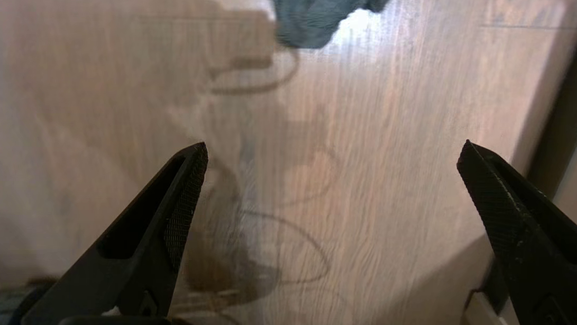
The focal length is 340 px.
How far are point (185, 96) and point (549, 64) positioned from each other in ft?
1.417

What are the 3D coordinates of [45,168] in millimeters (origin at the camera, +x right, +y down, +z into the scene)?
(-287, 7, 413)

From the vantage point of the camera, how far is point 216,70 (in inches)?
14.70

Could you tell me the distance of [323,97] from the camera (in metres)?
0.394

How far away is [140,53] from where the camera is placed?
36.1 cm

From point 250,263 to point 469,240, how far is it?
1.112 feet

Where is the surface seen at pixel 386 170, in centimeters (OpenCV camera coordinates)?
(12.8, 0.9, 44.5)

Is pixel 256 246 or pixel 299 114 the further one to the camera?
pixel 256 246

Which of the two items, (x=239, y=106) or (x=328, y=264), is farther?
(x=328, y=264)

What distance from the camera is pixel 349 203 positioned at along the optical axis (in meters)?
0.465

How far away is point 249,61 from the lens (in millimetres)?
371

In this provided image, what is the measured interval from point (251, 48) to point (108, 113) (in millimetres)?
175

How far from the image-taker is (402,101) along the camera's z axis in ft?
1.323

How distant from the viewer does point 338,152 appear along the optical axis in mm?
428

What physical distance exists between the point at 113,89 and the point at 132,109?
0.027 metres

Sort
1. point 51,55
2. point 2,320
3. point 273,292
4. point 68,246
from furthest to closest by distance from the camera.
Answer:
point 273,292 → point 68,246 → point 2,320 → point 51,55

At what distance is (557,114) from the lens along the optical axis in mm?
410

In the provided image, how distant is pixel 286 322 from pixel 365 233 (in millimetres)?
215

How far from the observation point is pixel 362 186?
0.453m

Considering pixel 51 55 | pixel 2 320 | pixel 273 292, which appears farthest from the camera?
pixel 273 292

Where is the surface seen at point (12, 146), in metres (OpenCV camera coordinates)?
(-0.312, -0.018, 0.398)

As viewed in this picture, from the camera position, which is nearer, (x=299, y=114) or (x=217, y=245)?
(x=299, y=114)

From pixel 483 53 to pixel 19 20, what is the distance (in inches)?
19.18
